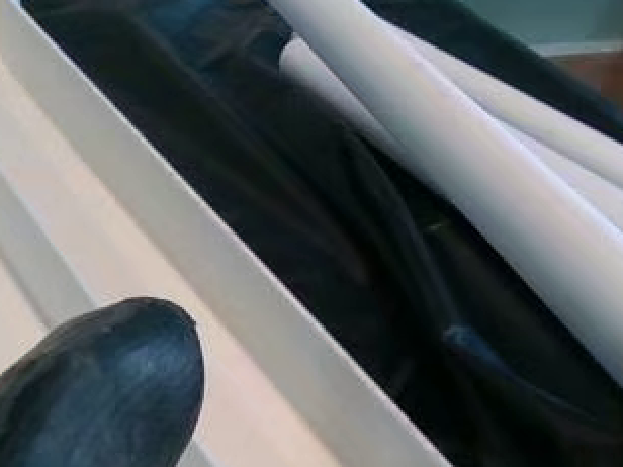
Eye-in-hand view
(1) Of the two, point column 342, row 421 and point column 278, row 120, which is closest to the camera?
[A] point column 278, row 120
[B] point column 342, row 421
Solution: B
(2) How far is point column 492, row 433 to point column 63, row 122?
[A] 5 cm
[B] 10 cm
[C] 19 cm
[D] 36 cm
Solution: C
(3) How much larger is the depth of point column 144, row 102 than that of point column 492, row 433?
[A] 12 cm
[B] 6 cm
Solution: A
